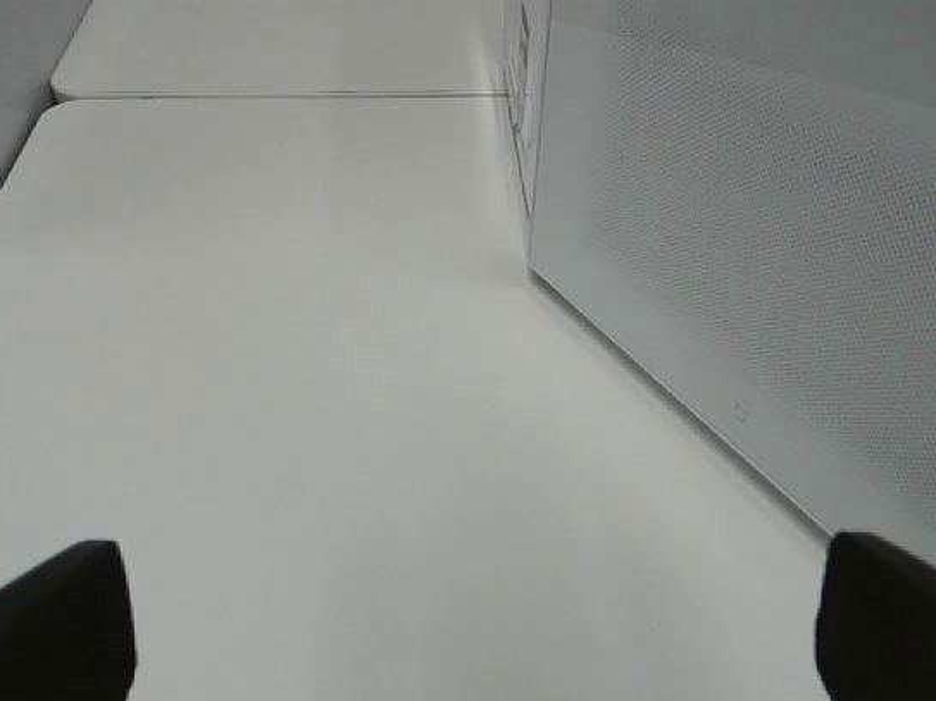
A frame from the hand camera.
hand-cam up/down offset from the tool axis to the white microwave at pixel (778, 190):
0.02 metres up.
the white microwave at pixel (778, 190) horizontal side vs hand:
Right.
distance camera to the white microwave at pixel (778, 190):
0.33 metres.
